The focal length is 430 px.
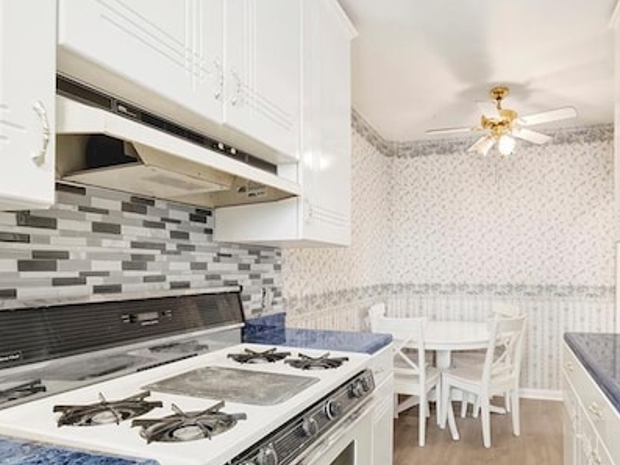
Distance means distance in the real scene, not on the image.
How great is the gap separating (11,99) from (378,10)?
1.73 m

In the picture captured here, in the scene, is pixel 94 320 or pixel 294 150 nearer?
pixel 94 320

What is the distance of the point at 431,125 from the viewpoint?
368 cm

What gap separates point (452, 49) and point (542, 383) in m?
2.90

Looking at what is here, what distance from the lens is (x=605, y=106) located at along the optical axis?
302cm

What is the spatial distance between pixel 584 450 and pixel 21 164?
1777mm

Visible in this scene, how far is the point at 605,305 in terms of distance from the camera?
332cm

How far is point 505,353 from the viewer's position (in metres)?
2.75

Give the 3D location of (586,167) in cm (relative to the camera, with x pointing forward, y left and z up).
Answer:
(347, -241, 57)

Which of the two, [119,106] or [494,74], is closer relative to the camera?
[119,106]

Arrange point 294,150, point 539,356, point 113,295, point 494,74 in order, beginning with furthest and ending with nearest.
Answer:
point 539,356 → point 494,74 → point 294,150 → point 113,295

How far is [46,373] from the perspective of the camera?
1.19 m

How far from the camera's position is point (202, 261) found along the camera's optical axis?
73.9 inches

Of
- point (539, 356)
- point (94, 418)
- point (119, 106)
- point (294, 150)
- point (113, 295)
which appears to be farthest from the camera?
point (539, 356)

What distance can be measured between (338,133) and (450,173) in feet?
7.31

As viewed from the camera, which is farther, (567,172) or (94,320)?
(567,172)

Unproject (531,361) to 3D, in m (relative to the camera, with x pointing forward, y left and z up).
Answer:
(3.53, -1.99, -1.16)

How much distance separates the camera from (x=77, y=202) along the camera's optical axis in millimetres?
1388

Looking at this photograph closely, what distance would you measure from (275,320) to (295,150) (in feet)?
3.05

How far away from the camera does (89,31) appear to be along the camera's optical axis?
102 centimetres

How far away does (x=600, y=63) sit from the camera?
2391 mm

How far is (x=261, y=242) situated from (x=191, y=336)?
48cm

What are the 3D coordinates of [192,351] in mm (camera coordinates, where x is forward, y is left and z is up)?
(1633, 407, -438)
